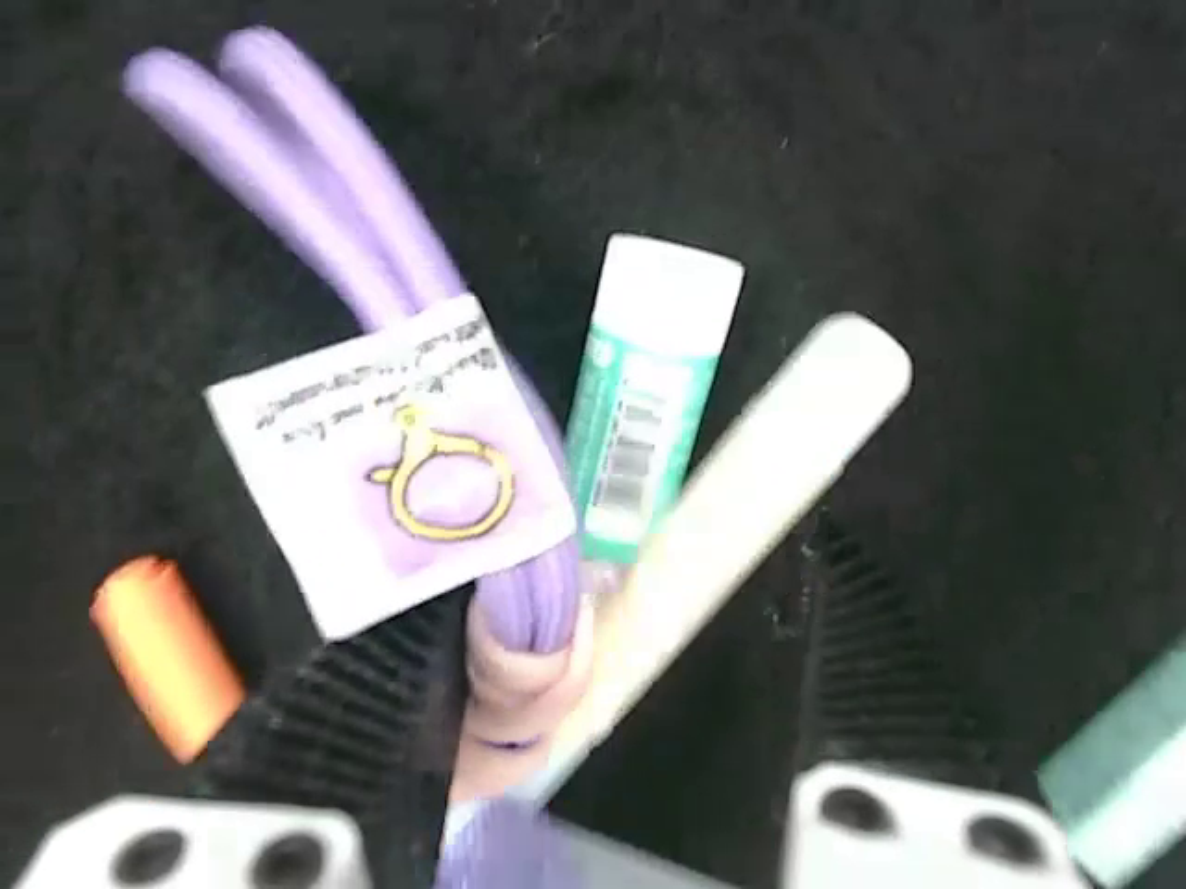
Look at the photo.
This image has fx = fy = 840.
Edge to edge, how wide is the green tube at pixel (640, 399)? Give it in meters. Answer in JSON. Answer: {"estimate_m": 0.020}
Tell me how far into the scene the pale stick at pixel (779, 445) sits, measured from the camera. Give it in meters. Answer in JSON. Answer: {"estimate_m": 0.137}
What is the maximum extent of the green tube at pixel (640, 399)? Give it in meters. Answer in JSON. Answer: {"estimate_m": 0.055}
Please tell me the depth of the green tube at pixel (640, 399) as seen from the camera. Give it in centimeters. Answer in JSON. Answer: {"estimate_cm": 12.8}
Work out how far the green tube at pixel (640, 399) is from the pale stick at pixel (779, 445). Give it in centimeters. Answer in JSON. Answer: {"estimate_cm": 2.6}
